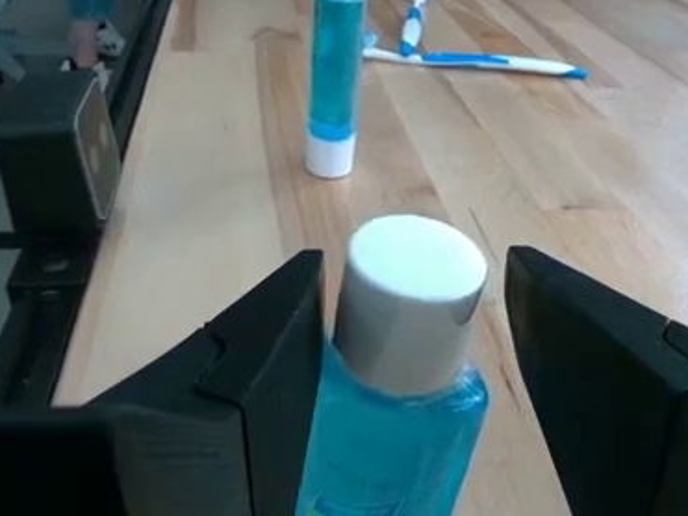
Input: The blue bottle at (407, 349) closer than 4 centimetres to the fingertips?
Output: Yes
